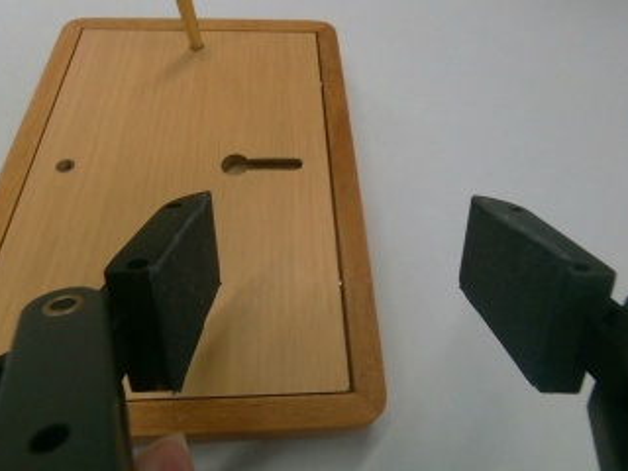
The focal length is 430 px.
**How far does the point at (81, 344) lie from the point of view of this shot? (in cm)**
6.2

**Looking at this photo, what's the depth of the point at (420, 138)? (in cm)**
19.2

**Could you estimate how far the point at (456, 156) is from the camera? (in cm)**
18.7

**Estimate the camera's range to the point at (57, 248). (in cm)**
13.6

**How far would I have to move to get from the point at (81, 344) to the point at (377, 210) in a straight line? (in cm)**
12.5

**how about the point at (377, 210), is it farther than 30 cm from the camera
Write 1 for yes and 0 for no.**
0

